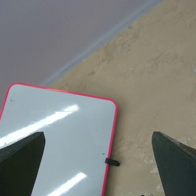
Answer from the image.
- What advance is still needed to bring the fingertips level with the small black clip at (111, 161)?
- 12.6 centimeters
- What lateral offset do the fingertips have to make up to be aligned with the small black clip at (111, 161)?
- 3.3 centimeters to the right
